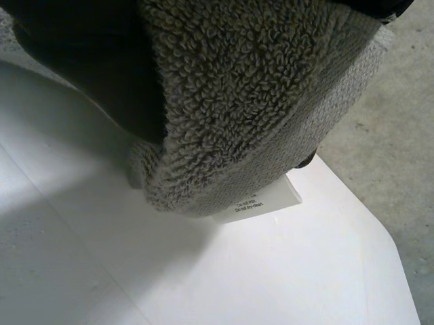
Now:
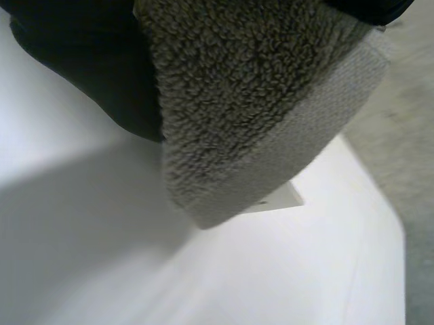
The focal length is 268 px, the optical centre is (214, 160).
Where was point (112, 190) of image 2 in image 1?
[40, 262]
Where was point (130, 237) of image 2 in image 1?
out of view
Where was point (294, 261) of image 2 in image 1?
[302, 307]
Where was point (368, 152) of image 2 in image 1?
[343, 166]
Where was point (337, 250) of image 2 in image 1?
[342, 280]
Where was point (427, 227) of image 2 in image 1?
[415, 235]
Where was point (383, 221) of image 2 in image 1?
[374, 236]
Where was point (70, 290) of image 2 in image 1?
out of view
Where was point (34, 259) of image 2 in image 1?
out of view
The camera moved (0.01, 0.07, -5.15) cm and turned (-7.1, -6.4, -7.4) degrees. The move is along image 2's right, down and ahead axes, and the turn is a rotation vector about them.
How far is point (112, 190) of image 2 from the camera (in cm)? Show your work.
In image 1: (40, 262)
Lens distortion: small
With the camera's turn undone = (40, 262) rotated by (7.1, 6.4, 7.4) degrees = (76, 202)
Disparity in x = 76 - 112 = -36 px
Pixels from centre = 76 - 214 = -138 px
Depth = (focal length * move right - pixels from centre * move ahead) / disparity = (268 * 0.01 - (-138) * (-5.15)) / (-36) = (2.68 - 710.7) / (-36) = -708.02 / (-36) = 19.7 cm
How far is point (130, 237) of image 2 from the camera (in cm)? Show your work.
In image 1: out of view, so can't triangulate
Depth by eye ~ 18.3 cm
